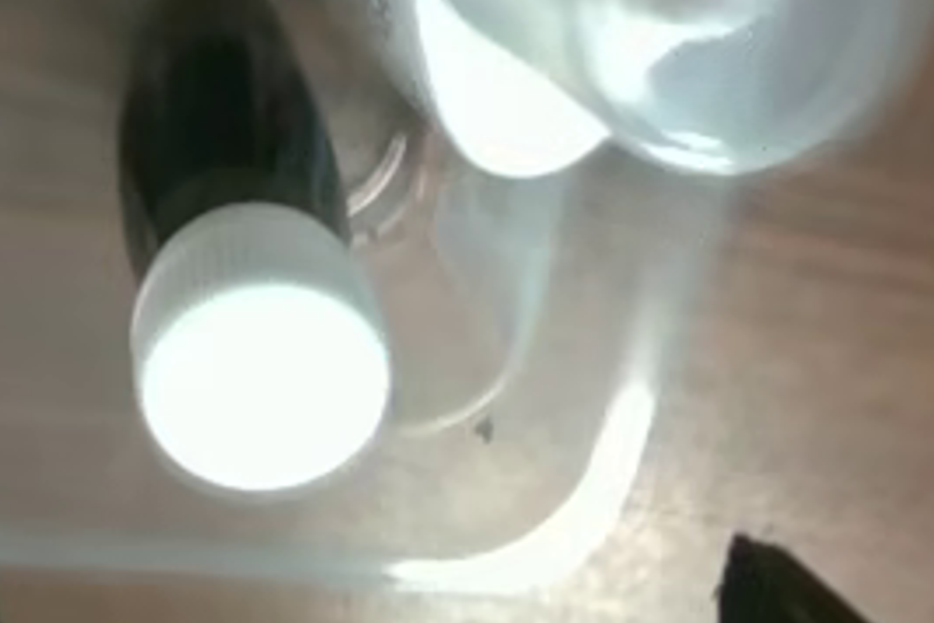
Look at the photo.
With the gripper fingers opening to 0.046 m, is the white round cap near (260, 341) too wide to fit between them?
no
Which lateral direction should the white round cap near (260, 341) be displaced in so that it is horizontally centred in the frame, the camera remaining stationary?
right
